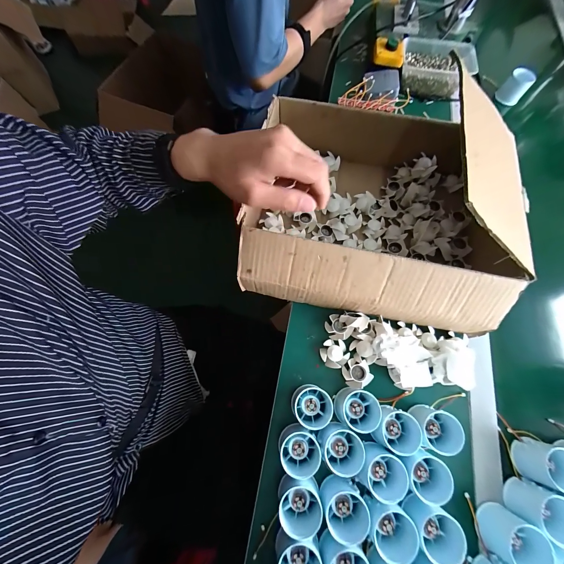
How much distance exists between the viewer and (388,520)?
31.4 cm

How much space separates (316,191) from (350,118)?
11.31 inches

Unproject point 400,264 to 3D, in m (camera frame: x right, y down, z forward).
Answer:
(0.161, -0.024, 0.340)

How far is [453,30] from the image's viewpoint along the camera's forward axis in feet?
2.147

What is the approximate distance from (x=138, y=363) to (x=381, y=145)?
1.932ft

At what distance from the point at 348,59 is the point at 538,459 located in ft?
3.073

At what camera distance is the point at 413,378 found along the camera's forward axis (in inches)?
14.38

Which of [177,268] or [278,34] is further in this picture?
[177,268]

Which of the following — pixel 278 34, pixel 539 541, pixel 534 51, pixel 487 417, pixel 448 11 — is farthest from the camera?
pixel 534 51

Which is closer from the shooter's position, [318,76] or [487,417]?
[487,417]

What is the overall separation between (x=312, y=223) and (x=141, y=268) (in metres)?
0.535

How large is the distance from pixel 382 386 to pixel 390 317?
11.0 cm

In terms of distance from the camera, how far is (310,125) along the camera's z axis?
46.3 cm

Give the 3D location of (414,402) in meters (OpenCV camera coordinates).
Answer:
(0.205, 0.188, 0.389)

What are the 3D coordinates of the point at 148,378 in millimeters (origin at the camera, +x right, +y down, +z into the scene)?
(-230, 166, 433)

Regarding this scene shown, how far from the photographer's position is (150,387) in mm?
435

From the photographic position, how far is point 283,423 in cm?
38.2

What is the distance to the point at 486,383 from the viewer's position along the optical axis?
0.404 meters

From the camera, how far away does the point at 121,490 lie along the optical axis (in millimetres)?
432

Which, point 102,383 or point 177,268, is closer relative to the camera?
point 102,383

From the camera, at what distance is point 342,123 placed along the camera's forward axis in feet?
1.486

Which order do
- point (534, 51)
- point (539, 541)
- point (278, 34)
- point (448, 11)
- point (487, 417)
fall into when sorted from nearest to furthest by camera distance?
point (539, 541) < point (487, 417) < point (278, 34) < point (448, 11) < point (534, 51)

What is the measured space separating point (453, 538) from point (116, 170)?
630 millimetres
